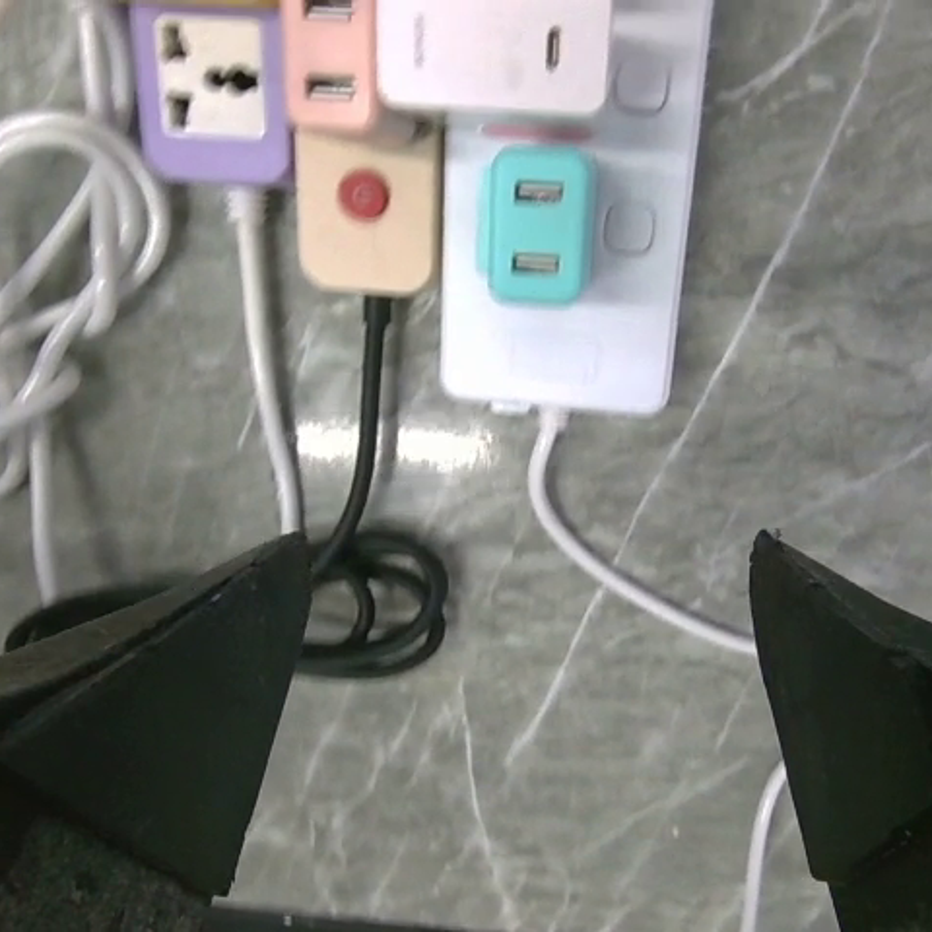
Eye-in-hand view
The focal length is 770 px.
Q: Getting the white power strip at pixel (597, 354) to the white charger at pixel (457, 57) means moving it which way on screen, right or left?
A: left
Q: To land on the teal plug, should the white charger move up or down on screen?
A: down
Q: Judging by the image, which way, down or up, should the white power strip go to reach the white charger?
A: up
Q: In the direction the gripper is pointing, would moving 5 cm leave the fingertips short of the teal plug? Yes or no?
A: yes
